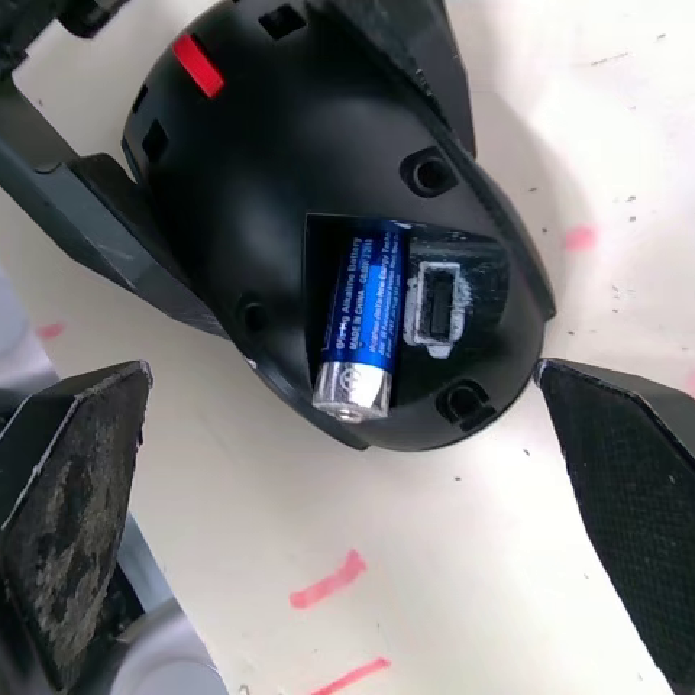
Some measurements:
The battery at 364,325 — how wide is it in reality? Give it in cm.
1.4 cm

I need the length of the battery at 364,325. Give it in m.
0.040 m

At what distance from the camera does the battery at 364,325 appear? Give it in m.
0.116 m

